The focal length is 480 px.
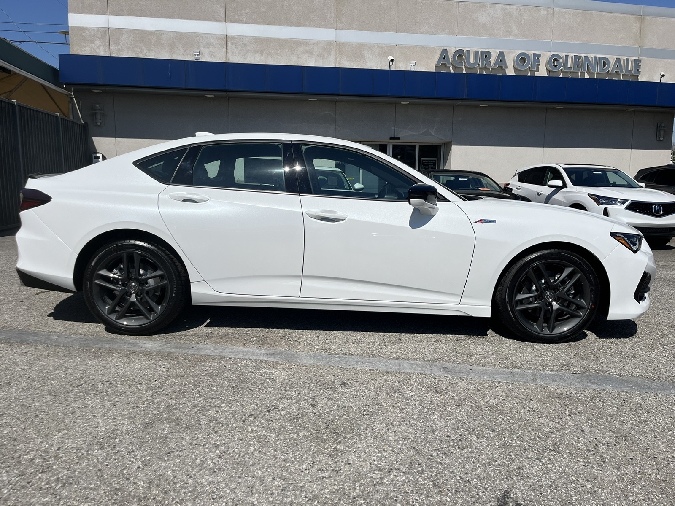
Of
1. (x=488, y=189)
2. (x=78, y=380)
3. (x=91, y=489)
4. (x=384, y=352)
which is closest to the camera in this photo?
(x=91, y=489)

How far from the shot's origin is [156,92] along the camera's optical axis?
13797mm

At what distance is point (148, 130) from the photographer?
1456 cm

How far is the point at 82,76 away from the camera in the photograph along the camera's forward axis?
42.6 ft

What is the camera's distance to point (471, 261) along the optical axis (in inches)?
145

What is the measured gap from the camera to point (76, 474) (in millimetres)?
2125

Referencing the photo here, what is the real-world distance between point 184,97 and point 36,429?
1357cm

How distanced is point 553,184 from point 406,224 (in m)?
7.33

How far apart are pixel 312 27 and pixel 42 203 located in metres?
12.7

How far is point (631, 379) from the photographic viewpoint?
3221mm

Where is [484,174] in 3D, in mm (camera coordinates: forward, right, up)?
(10531, 3215, 1711)

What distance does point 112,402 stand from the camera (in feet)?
9.07

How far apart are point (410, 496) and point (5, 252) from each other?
7810mm

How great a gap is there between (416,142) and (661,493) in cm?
1444

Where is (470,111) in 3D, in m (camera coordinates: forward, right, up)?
(15.34, 4.24, 4.51)

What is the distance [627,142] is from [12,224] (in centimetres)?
1793

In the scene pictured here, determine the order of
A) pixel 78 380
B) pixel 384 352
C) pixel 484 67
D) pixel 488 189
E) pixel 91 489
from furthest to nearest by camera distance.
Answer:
pixel 484 67
pixel 488 189
pixel 384 352
pixel 78 380
pixel 91 489

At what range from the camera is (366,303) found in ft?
12.4

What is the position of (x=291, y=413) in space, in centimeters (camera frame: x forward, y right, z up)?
(268, -26, -89)

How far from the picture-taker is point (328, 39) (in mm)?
14719

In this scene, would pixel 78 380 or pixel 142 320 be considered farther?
pixel 142 320

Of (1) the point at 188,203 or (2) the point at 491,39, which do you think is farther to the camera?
(2) the point at 491,39

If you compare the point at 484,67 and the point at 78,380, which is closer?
the point at 78,380
